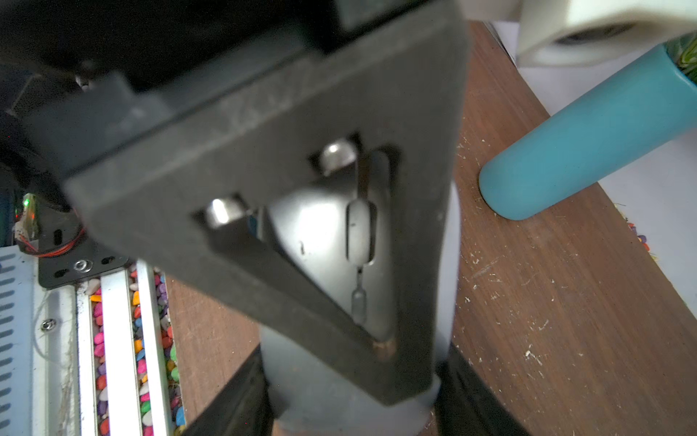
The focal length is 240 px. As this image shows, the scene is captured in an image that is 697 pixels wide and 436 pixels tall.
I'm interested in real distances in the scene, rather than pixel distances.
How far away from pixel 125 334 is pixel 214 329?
7.7cm

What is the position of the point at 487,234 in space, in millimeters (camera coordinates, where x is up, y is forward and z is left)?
(-29, 361, -205)

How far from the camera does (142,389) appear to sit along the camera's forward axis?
0.220 meters

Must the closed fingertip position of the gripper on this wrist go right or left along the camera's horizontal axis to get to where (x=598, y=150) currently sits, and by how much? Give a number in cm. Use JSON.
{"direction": "right", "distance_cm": 24.6}

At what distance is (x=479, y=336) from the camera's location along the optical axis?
303 millimetres

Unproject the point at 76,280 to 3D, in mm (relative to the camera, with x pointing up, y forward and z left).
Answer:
(-60, 232, 259)

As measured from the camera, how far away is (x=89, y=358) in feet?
0.718

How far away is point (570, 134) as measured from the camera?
0.264 m

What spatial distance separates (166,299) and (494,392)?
379 mm

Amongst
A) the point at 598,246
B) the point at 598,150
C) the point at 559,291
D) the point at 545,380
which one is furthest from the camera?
the point at 598,246

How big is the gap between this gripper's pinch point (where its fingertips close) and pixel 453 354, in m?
0.038

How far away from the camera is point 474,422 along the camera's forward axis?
65 millimetres

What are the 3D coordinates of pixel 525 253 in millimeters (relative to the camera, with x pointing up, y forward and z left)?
(-56, 364, -263)

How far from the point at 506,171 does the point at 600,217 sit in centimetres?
25.8

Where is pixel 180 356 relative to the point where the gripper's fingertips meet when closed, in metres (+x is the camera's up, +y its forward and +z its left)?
(-0.077, 0.138, 0.162)

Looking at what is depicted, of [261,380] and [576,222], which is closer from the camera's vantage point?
[261,380]

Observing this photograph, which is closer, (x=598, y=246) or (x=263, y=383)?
(x=263, y=383)

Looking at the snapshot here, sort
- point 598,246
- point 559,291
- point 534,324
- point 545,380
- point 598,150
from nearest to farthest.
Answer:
point 598,150 → point 545,380 → point 534,324 → point 559,291 → point 598,246

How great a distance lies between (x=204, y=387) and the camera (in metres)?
0.229

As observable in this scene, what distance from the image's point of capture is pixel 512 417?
6.1 cm

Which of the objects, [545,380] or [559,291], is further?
[559,291]

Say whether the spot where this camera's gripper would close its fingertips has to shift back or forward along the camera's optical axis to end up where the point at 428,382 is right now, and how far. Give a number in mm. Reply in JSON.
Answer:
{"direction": "back", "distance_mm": 21}

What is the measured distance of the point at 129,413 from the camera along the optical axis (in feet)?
0.695

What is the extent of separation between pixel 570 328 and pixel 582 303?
0.155 ft

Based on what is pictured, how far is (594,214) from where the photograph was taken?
16.90 inches

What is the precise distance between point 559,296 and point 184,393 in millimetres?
474

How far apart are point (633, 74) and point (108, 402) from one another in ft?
1.770
